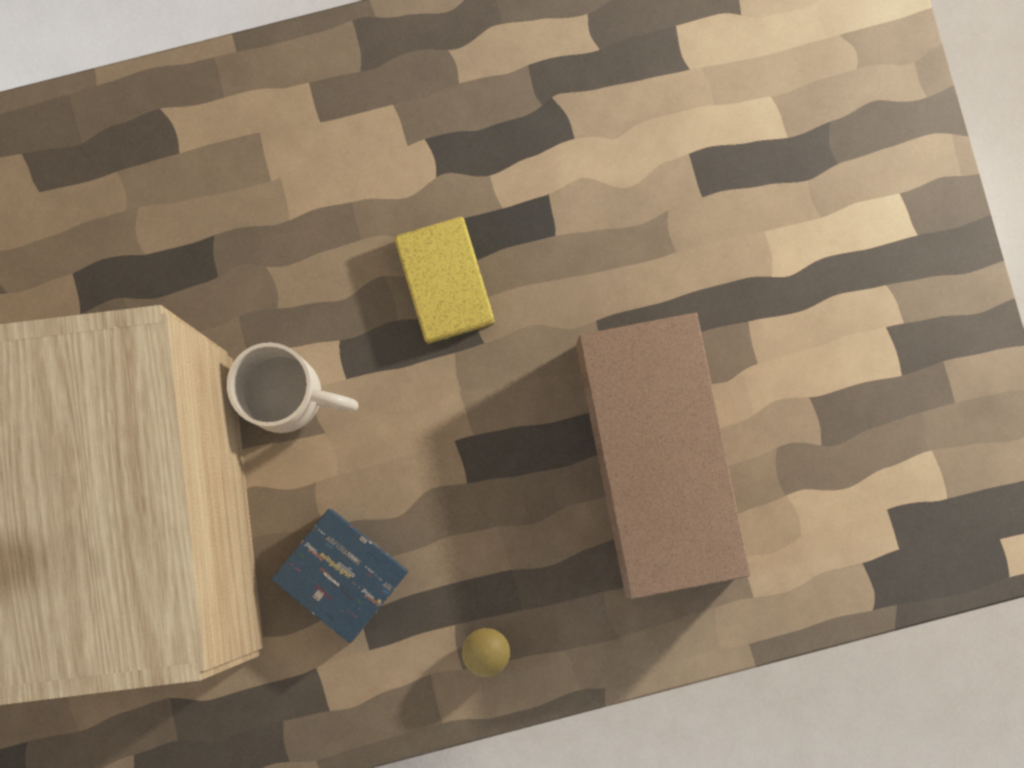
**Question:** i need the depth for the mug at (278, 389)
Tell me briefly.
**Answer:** Depth: 1.56 metres.

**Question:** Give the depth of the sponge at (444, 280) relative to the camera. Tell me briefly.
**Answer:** 1.55 metres or so.

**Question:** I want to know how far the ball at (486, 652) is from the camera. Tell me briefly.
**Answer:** Around 1.50 metres.

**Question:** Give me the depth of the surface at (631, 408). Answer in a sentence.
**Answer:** It's roughly 1.48 metres from the lens.

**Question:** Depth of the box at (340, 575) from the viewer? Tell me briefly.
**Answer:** 1.52 metres.

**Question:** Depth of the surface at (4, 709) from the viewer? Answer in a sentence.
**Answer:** I'd say 1.54 metres.

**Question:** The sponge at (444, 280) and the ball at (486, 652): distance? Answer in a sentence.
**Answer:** They're about 0.31 metres apart.

